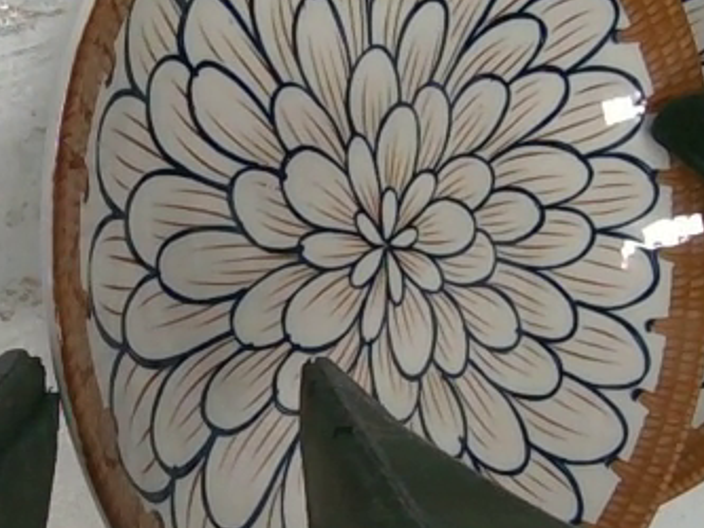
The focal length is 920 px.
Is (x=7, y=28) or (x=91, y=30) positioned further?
(x=7, y=28)

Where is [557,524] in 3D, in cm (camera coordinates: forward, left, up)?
(8.5, -1.8, -2.3)

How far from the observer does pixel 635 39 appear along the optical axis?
0.846ft

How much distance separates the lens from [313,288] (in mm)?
215

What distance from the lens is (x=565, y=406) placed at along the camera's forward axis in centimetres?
26.7

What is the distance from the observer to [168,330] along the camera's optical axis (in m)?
0.184

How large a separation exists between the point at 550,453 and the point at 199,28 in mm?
153

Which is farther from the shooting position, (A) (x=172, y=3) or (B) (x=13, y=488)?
(A) (x=172, y=3)

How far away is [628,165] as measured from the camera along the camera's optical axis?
0.269 metres

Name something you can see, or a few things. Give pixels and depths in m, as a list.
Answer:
- top plate (390, 193): 0.228 m

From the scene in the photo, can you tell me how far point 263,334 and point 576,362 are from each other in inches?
4.14

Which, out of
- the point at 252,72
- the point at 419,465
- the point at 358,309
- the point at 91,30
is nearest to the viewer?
the point at 419,465

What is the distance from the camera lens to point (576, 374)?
0.884ft

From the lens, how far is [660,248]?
273mm

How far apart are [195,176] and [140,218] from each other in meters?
0.017

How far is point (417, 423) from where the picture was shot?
0.796 ft

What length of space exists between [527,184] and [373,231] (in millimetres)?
57

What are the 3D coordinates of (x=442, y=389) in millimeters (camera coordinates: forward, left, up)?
(258, -24, -34)
